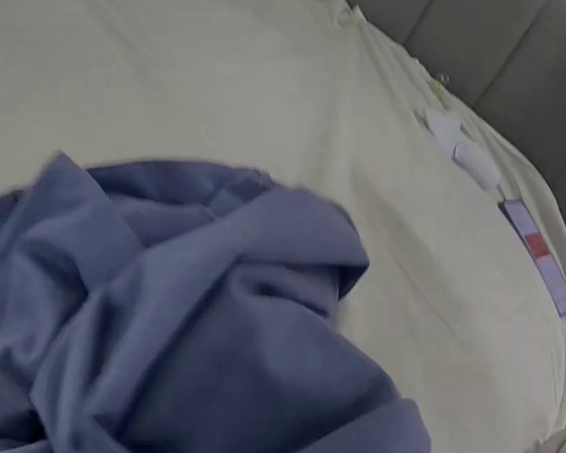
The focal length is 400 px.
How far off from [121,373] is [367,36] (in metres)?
0.671

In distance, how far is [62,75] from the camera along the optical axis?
0.843 ft

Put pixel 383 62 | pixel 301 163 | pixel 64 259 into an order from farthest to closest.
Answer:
pixel 383 62 → pixel 301 163 → pixel 64 259

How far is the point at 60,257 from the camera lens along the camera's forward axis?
161 millimetres

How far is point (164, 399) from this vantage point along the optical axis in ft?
0.418

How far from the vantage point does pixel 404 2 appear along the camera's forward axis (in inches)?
25.83

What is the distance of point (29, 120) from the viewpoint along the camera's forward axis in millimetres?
213

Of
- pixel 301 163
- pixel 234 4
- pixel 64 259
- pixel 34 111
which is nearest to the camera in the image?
pixel 64 259

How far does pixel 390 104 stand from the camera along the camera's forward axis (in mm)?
487

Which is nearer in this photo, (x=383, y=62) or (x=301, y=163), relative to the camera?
(x=301, y=163)

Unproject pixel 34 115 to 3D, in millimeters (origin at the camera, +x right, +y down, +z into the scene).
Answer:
(-151, -79, 217)

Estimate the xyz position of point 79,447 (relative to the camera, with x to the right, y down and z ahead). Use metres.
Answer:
(-0.063, 0.073, 0.104)

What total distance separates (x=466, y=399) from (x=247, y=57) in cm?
35.7

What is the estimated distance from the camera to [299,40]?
50.3cm

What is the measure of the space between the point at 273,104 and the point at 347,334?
21.1 centimetres

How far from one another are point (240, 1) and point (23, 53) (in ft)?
1.188

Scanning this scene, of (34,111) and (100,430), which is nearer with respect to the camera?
(100,430)

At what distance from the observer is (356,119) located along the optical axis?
407mm

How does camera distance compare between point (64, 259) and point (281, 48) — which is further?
point (281, 48)

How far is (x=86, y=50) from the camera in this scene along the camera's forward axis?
29.3cm

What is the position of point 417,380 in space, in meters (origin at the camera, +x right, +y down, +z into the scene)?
(0.091, 0.090, 0.239)

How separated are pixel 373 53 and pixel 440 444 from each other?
539 mm
